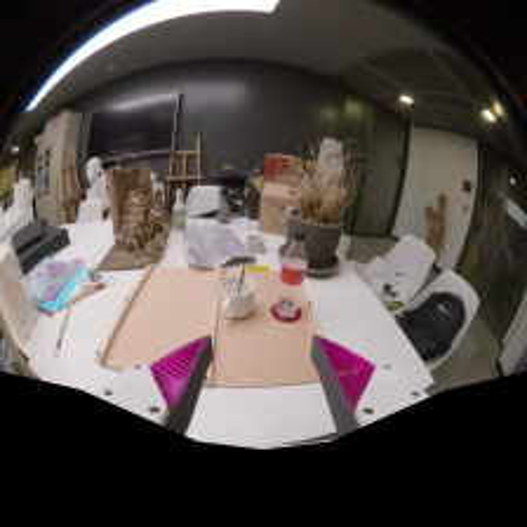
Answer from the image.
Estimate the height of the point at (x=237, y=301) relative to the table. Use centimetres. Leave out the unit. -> 7.7
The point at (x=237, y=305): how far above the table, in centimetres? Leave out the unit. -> 6.3
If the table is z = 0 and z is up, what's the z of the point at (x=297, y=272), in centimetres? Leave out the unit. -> 16.3
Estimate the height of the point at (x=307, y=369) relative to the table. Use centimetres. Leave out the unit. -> 0.0
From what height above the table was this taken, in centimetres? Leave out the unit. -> 40.5
